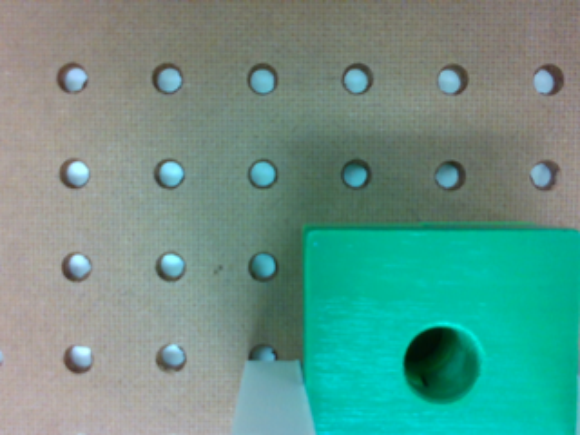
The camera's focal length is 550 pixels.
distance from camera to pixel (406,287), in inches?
4.5 in
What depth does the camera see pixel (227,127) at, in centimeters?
14.6 cm
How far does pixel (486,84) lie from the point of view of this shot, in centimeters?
14.5 cm
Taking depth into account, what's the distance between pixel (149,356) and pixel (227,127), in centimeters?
6.4 cm
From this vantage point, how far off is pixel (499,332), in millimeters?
114 mm
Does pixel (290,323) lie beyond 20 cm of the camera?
nope
